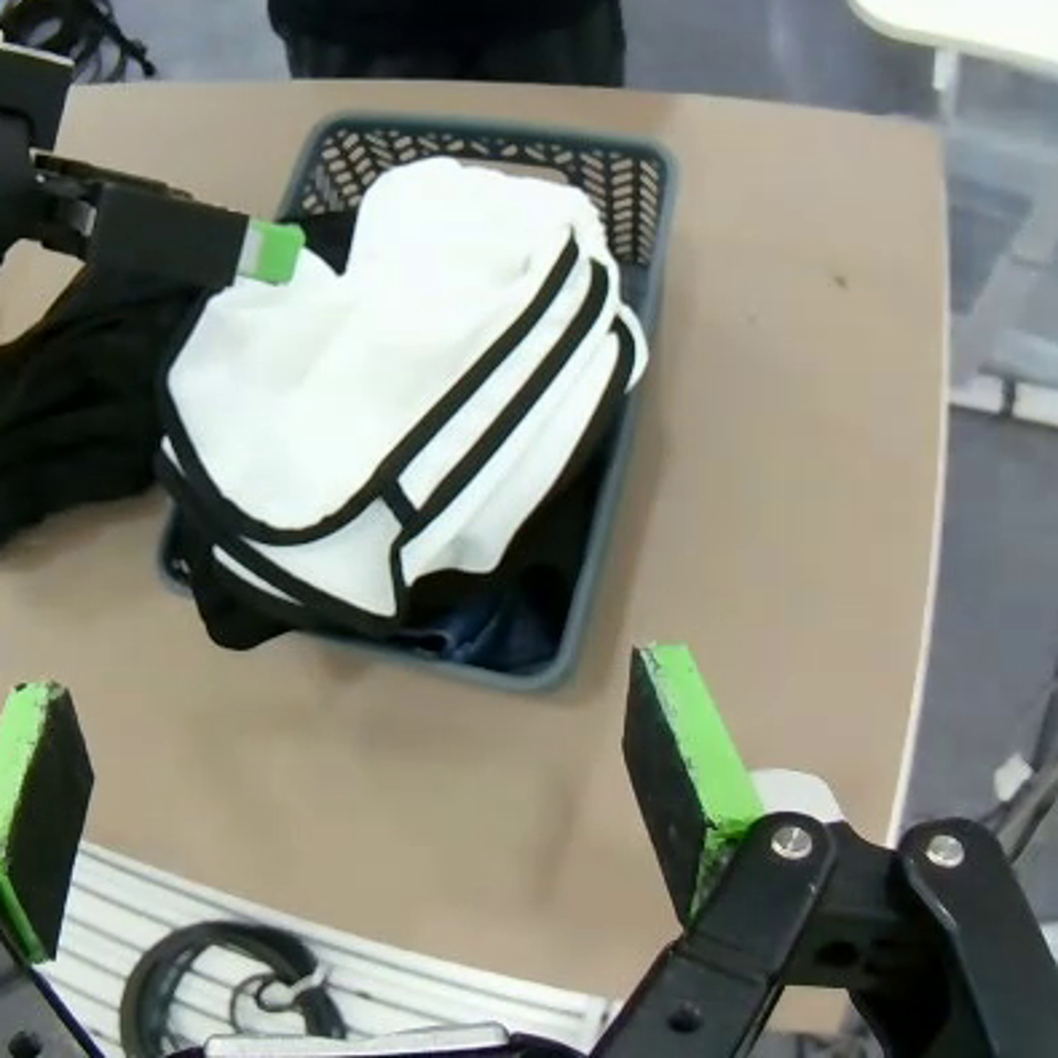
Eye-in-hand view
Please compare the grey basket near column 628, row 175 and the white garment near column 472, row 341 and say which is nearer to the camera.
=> The white garment
